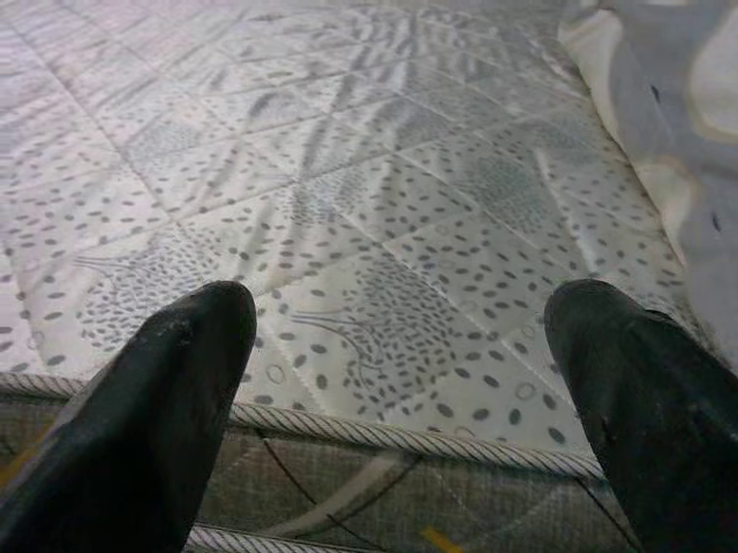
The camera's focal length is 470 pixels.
The spot at (630, 363) has a depth from the camera of 71 millimeters.
The spot at (44, 65) has a depth from the camera of 544 millimeters.
The spot at (707, 357) has a depth from the camera of 66 millimeters.
The spot at (149, 85) has a depth from the camera of 510 millimeters.
